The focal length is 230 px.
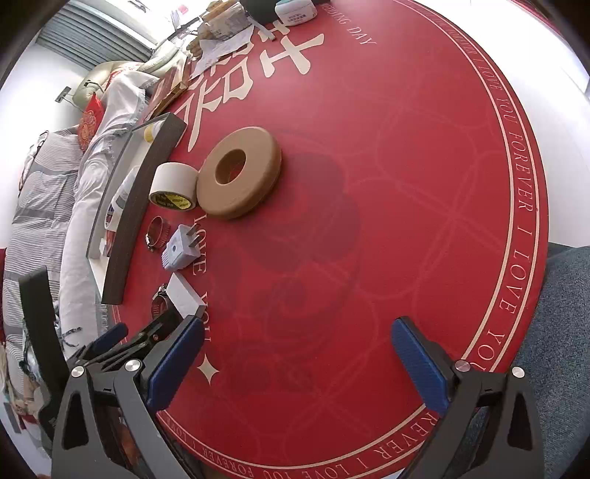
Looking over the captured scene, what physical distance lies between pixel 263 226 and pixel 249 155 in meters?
0.06

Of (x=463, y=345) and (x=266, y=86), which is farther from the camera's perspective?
(x=266, y=86)

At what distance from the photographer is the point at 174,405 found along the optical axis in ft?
0.58

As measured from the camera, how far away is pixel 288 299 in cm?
14.4

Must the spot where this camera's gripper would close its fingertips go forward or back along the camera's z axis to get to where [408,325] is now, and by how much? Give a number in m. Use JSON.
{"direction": "back", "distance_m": 0.034}

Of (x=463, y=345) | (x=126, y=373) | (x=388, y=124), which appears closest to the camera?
(x=126, y=373)

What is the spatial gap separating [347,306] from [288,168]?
4.28 inches

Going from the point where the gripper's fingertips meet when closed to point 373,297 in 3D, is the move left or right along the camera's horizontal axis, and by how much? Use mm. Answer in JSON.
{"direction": "right", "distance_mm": 42}

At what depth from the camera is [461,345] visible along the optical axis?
0.09 metres

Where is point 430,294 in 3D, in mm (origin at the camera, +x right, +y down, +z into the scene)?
(72, 23, 107)

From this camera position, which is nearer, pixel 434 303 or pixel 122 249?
pixel 434 303

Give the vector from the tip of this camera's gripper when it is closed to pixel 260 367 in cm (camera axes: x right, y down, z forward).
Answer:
(-2.7, 4.4, 1.3)

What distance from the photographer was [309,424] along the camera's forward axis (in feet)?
0.39

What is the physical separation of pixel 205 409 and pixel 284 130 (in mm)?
258

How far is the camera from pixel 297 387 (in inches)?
5.06

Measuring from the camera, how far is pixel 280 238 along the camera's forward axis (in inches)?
6.11

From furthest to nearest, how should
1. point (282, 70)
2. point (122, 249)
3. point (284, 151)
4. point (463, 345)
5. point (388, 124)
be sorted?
1. point (122, 249)
2. point (282, 70)
3. point (284, 151)
4. point (388, 124)
5. point (463, 345)

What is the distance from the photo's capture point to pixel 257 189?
0.15 metres

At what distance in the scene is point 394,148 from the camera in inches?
5.17

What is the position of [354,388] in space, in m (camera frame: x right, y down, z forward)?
(0.033, 0.080, 0.113)

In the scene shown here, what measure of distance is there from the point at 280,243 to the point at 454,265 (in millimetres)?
111

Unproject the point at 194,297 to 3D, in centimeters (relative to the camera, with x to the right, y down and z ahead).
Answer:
(-8.6, 3.8, 17.1)

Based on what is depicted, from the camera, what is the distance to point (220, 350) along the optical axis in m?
0.16

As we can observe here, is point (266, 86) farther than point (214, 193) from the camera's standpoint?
Yes

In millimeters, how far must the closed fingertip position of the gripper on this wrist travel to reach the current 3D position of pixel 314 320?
11

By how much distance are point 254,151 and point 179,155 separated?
16.0 centimetres
